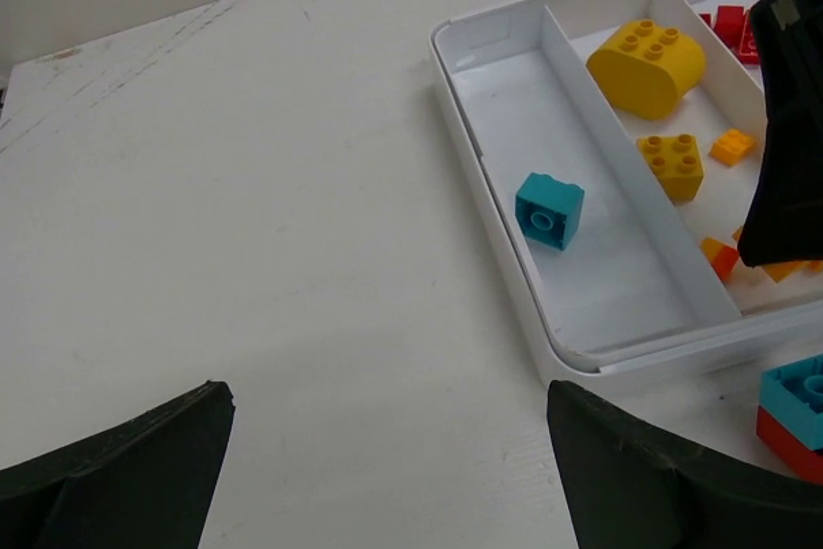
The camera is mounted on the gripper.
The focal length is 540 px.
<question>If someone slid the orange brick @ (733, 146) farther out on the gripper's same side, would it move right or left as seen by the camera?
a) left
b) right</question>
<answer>b) right</answer>
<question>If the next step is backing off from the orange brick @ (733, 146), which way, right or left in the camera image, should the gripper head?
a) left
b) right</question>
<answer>a) left</answer>
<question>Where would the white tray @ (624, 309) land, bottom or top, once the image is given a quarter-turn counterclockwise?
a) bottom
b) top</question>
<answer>b) top</answer>
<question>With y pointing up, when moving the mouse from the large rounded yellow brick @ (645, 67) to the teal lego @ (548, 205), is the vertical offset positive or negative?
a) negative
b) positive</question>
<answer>a) negative</answer>
